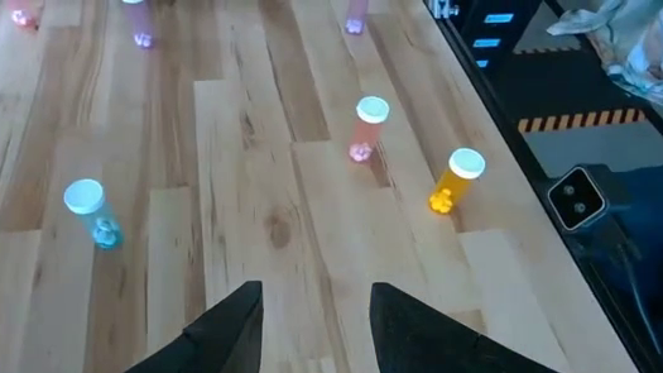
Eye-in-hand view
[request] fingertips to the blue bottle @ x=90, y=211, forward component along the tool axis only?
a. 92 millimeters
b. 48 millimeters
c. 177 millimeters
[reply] c. 177 millimeters
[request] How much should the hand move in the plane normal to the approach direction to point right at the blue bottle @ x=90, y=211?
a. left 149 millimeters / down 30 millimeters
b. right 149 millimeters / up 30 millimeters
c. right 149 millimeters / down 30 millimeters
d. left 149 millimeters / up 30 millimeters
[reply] a. left 149 millimeters / down 30 millimeters
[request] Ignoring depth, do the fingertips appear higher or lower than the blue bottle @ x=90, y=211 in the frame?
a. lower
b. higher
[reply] a. lower
